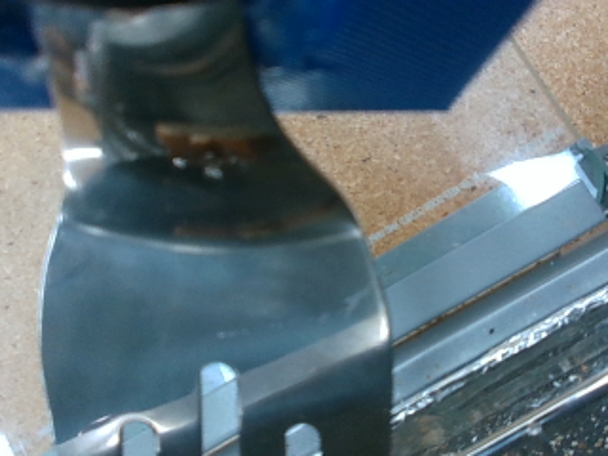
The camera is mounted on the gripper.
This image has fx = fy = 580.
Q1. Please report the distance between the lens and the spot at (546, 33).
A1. 9.0 in

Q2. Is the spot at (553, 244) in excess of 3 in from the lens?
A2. yes

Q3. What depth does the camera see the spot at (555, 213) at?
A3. 6.4 in

